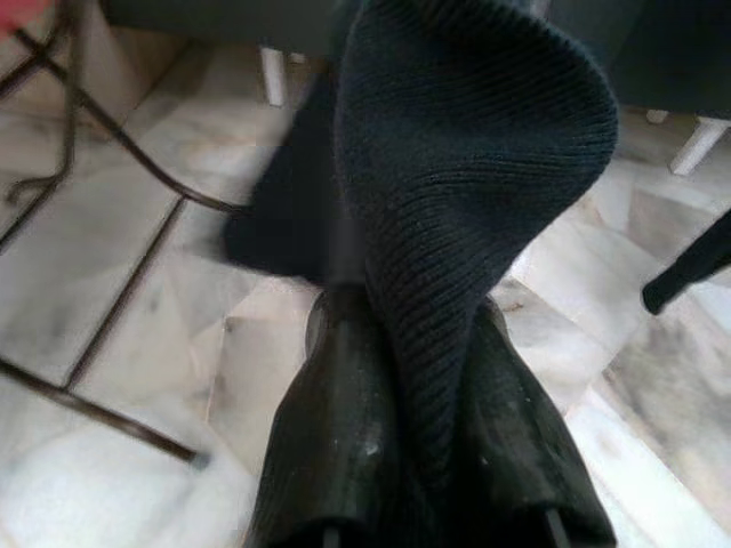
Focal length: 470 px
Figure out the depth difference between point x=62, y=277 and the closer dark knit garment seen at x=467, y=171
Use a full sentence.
Taking the dark knit garment seen at x=467, y=171 as the reference, point x=62, y=277 is farther away by 80.4 centimetres.
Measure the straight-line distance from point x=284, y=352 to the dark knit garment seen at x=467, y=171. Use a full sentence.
The dark knit garment seen at x=467, y=171 lies at a distance from point x=284, y=352 of about 80.2 centimetres.
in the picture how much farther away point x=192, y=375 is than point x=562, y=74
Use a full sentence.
Taking point x=562, y=74 as the reference, point x=192, y=375 is farther away by 72.4 centimetres.
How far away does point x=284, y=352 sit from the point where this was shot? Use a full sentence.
The distance from the camera to point x=284, y=352 comes out to 83.8 centimetres.
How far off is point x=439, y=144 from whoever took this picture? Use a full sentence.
Point x=439, y=144 is at a depth of 7.5 centimetres.
